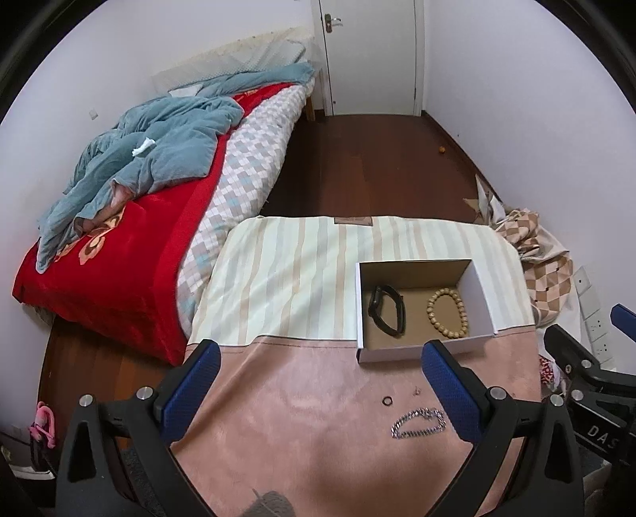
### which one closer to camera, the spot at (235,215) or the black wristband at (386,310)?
black wristband at (386,310)

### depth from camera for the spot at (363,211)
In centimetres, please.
114.6

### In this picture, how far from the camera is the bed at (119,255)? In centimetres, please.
41.2

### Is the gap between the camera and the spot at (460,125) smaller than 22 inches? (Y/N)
N

